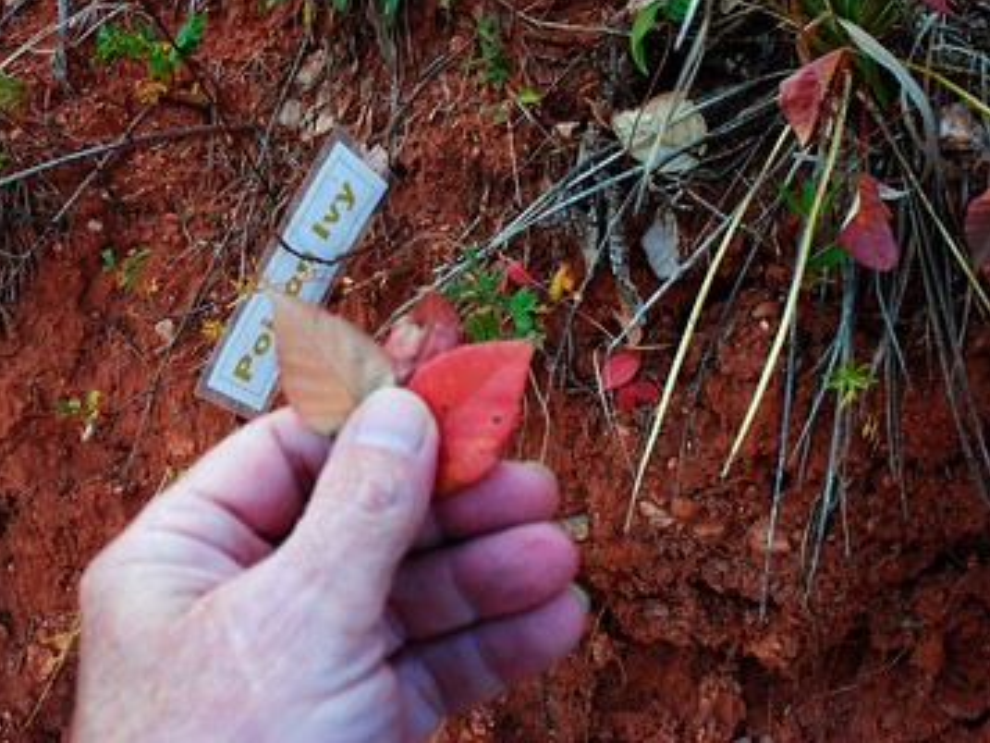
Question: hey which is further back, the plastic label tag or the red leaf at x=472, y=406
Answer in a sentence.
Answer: The plastic label tag is further.

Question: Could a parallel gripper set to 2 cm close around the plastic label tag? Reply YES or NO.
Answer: NO

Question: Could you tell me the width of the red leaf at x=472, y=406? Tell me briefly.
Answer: Maybe 3.5 cm.

